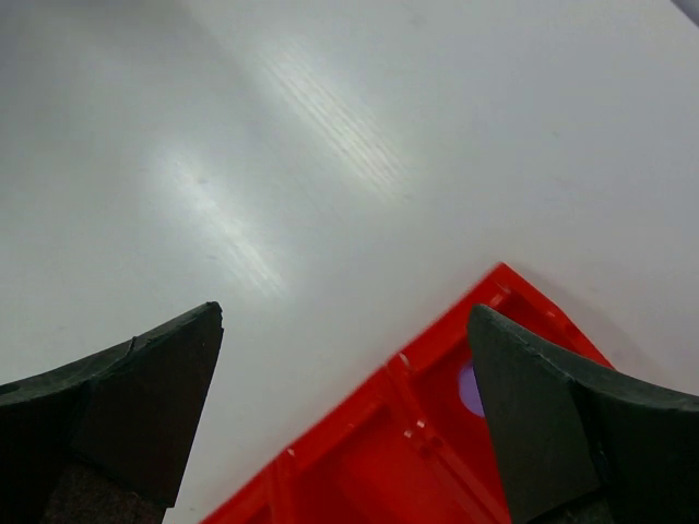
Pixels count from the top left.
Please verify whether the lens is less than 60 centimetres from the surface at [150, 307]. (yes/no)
yes
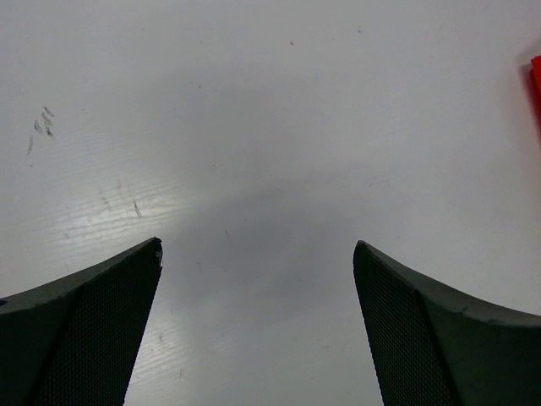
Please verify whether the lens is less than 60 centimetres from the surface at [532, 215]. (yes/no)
yes
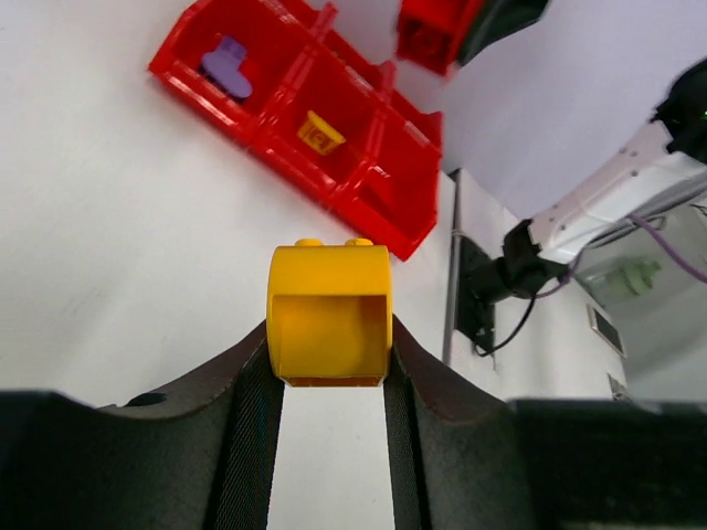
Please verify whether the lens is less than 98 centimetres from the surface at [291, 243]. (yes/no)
yes
